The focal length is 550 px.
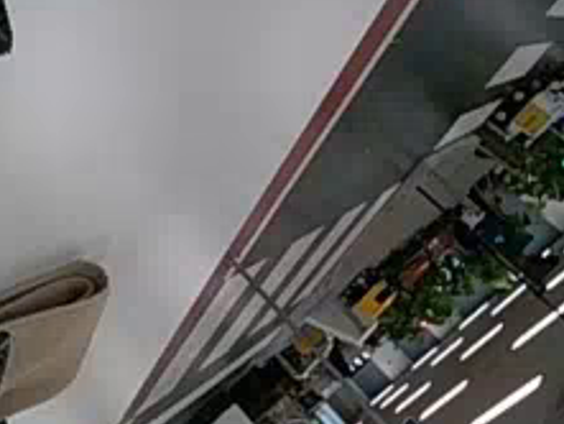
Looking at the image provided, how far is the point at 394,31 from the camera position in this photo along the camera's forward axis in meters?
3.001

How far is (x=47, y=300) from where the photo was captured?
464 mm

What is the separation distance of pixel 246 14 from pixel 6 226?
0.230m

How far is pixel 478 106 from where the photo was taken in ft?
21.594

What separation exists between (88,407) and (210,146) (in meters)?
0.556

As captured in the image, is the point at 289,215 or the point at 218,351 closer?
the point at 289,215

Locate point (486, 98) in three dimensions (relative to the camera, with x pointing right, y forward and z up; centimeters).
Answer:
(233.3, 655.3, 131.5)

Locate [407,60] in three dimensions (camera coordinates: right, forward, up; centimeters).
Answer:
(77.9, 353.4, 96.0)

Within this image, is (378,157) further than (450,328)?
No

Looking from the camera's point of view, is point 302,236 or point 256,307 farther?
point 256,307

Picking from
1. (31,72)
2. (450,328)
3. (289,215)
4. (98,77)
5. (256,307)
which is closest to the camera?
(31,72)

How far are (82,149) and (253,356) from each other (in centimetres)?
815.6

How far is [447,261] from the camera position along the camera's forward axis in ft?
35.362

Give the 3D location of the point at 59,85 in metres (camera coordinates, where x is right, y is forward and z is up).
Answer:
(-0.131, 0.312, 0.074)

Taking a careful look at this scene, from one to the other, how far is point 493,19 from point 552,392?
3890mm

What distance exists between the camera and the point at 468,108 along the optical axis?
6237 millimetres

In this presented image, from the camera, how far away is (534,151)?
8675mm

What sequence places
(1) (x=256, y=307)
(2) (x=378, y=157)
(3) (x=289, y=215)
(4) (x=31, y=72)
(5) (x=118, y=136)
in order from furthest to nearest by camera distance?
(1) (x=256, y=307), (2) (x=378, y=157), (3) (x=289, y=215), (5) (x=118, y=136), (4) (x=31, y=72)

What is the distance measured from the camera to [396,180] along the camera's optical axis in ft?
20.487

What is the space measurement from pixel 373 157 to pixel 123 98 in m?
4.477

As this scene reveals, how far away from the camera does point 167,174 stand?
491mm

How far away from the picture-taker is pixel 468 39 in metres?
4.268

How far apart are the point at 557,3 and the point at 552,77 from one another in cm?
350.3
